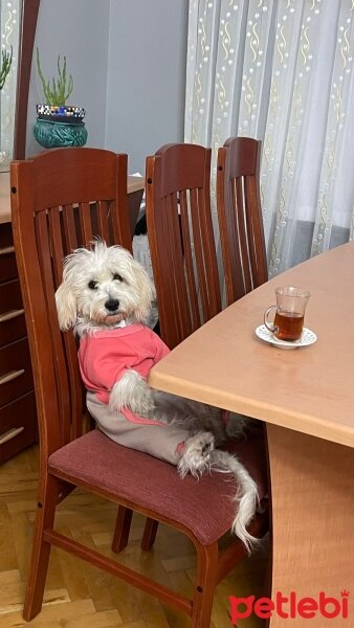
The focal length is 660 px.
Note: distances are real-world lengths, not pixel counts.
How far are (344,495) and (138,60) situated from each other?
2341 mm

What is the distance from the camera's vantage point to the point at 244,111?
2643 mm

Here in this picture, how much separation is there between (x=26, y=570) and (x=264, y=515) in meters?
0.67

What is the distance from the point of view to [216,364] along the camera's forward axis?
3.36 feet

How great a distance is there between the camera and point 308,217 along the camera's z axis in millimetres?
2621

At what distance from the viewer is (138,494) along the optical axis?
124cm

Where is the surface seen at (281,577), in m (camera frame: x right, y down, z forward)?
(0.20, 0.51, 1.28)

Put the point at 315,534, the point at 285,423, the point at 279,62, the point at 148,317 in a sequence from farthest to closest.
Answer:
the point at 279,62 → the point at 148,317 → the point at 315,534 → the point at 285,423

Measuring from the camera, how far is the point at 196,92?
8.96ft

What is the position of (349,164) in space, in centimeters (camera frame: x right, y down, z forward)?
(65, -56, 248)

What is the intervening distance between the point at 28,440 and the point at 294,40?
5.73 ft

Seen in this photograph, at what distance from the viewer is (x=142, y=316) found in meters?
1.49

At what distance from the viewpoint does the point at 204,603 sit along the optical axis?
1204mm

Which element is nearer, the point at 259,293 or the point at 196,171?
the point at 259,293

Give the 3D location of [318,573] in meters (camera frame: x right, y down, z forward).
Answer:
(0.28, 0.52, 1.31)

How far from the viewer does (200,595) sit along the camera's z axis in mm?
1203

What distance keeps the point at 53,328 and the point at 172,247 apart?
41 centimetres

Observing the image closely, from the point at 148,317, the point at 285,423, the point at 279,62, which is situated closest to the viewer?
the point at 285,423

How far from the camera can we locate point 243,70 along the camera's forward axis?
8.53ft

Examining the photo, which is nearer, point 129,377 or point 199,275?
point 129,377

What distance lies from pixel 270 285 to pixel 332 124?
4.10ft

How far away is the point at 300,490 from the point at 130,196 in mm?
1368

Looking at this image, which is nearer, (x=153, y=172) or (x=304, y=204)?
(x=153, y=172)
